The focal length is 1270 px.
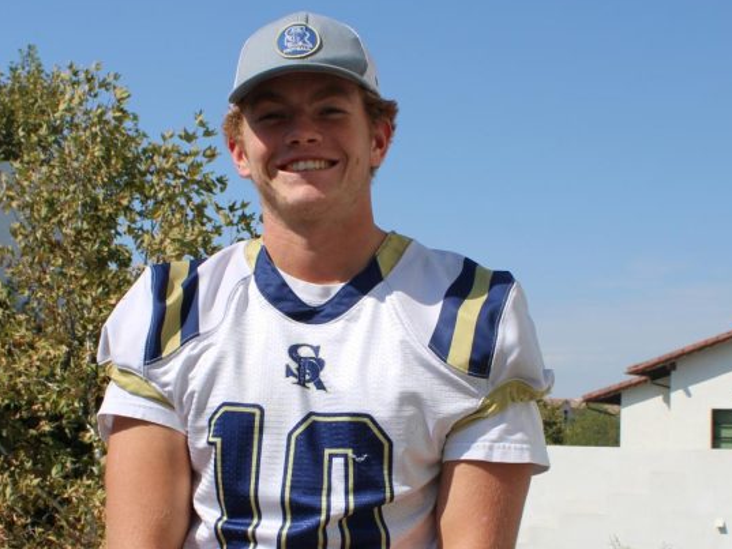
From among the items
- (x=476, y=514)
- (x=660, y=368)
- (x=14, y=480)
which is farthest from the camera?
(x=660, y=368)

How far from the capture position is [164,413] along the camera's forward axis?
5.83ft

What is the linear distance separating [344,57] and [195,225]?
5785mm

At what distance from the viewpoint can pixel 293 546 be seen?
1.69 m

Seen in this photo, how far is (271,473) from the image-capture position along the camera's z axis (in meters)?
1.71

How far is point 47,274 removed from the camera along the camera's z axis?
7.75 meters

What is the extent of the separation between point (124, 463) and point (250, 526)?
208mm

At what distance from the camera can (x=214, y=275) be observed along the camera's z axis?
6.15 feet

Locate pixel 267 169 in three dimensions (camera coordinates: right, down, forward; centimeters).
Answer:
(-14, -15, 185)

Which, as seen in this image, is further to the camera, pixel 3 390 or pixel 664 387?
pixel 664 387

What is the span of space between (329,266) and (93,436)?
584 cm

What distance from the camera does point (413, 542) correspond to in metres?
1.75

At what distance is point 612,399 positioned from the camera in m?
25.6

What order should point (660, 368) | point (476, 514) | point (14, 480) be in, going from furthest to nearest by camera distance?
1. point (660, 368)
2. point (14, 480)
3. point (476, 514)

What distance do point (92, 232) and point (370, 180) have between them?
19.8 ft

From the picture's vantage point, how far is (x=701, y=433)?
23248mm

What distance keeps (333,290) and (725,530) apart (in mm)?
19645

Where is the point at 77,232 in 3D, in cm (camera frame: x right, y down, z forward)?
(-176, -26, 772)

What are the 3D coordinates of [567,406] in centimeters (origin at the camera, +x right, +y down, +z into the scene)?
(595, 391, 3736)

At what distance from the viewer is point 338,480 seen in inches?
66.7

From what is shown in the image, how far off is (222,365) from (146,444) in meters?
0.16

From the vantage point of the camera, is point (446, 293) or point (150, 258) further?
point (150, 258)

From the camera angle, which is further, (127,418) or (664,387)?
(664,387)
